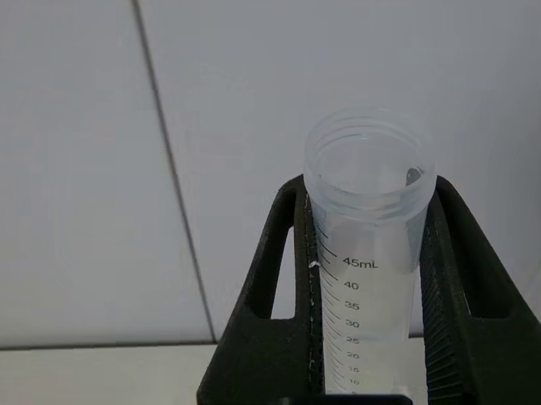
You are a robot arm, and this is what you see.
### What depth does the camera see the surface at (120, 313) at, in inches?
21.1 inches

### Tell me the distance from the viewpoint to the surface at (369, 373). Answer in inches.
7.4 inches

### which one closer to camera, the surface at (272, 335) or the surface at (137, 390)?
the surface at (272, 335)

